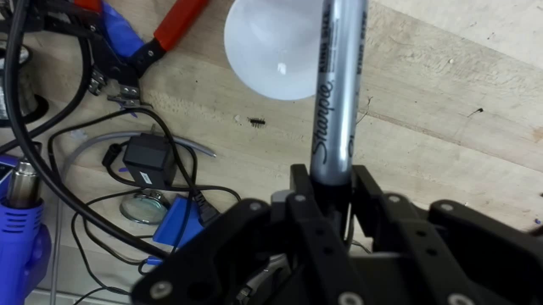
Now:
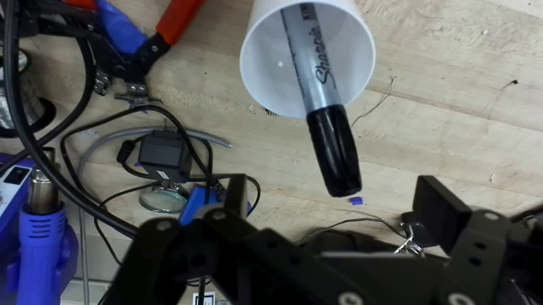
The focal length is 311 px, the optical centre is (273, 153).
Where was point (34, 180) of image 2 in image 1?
[17, 173]
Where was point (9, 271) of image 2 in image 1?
out of view
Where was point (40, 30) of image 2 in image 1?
[45, 27]
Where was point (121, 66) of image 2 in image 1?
[117, 67]
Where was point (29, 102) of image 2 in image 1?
[24, 94]
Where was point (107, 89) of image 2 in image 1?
[101, 89]
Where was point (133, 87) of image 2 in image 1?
[126, 89]
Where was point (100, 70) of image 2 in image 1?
[97, 70]
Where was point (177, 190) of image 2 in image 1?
[159, 199]
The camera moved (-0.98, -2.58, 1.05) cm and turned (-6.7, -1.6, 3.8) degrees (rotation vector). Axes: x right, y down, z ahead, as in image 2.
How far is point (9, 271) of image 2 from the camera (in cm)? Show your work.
Match in image 1: out of view, so can't triangulate
Estimated depth ≈ 31.3 cm
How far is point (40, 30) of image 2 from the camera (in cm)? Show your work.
Match in image 1: (45, 27)
Lens distortion: small
Corrected for the turn = (45, 27) rotated by (6.7, 1.6, -3.8) degrees = (37, 2)
Disparity in y = 2 - 30 = -28 px
Pixels from centre = 2 - 153 = -151 px
Depth = (focal length × move down - pixels from centre × move ahead) / disparity = (311 × (-2.58) - (-151) × 1.05) / (-28) = (-802.38 - (-158.55)) / (-28) = -643.83 / (-28) = 23.0 cm
